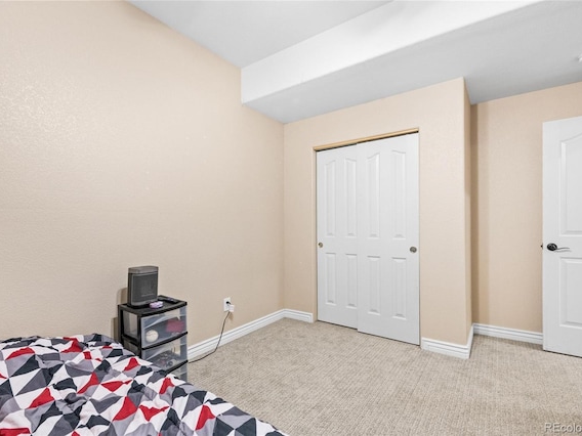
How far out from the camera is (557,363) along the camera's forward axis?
2.44m

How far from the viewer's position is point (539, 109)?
9.43 feet

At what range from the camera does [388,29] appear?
2.22 metres

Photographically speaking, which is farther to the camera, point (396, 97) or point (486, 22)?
point (396, 97)

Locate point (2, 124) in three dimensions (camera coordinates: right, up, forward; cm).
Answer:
(-154, 50, 155)

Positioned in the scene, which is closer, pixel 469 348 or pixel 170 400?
pixel 170 400

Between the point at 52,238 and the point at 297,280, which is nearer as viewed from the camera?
the point at 52,238

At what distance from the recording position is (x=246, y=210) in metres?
3.12

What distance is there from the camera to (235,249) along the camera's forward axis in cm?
298

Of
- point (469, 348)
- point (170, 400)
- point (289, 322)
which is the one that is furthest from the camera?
point (289, 322)

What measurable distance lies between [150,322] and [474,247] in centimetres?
313

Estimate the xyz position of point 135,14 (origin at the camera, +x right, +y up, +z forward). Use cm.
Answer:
(-114, 149, 215)

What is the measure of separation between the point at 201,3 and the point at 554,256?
3548 millimetres

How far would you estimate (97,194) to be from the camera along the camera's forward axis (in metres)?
1.94

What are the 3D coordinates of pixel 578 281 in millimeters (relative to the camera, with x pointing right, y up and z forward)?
(2425, -541, 2590)

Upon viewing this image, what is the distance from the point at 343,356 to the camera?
2.57m

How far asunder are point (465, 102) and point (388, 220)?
1242 mm

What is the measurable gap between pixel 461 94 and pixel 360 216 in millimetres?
1406

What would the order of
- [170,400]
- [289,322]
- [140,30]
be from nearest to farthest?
[170,400]
[140,30]
[289,322]

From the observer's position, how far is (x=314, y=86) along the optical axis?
2728mm

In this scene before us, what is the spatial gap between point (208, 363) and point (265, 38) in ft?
9.16

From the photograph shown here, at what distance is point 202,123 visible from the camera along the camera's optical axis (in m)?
2.65

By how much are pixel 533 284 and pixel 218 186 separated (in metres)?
3.14
